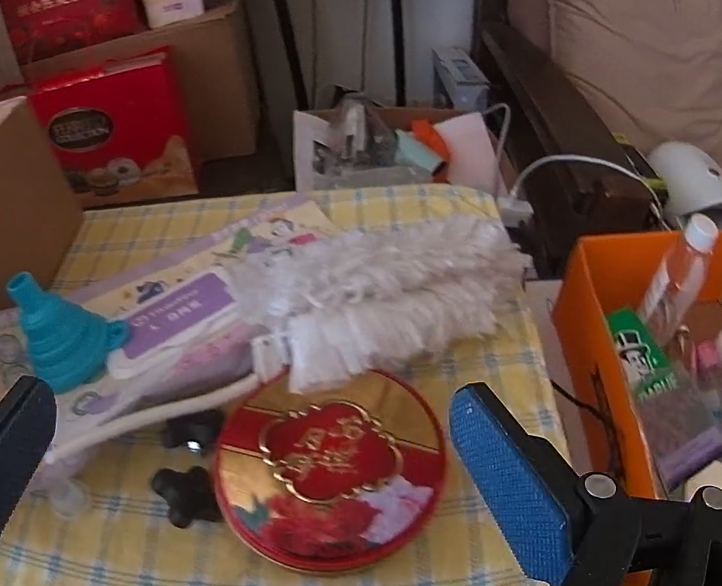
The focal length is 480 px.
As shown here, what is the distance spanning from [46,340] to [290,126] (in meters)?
0.882

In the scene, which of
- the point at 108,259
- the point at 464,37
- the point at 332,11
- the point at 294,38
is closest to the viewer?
the point at 108,259

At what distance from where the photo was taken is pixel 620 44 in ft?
2.293

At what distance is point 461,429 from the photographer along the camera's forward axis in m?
0.109

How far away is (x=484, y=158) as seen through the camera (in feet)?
2.560

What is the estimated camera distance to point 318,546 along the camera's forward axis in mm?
187

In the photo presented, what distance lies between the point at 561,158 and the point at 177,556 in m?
0.542

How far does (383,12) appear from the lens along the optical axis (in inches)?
36.88

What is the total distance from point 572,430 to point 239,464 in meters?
0.278

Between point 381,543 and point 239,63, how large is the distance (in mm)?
722

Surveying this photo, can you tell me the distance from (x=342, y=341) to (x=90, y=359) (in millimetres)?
157

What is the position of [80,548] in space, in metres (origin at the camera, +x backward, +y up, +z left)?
(-0.212, -0.155, 0.150)

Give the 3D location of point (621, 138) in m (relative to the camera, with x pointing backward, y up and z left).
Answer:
(-0.713, 0.245, -0.470)

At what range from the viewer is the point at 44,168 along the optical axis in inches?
13.32

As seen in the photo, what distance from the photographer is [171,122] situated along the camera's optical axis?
0.637 m

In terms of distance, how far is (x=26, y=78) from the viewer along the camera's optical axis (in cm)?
58.3

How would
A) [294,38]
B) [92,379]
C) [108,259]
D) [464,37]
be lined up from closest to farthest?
[92,379], [108,259], [294,38], [464,37]

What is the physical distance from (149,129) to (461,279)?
560mm

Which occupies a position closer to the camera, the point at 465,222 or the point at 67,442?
the point at 67,442

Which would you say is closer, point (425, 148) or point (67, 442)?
point (67, 442)

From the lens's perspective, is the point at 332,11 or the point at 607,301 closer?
the point at 607,301

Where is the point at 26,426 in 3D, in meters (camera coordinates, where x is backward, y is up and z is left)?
(-0.076, -0.029, 0.065)

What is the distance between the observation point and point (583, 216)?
0.502m
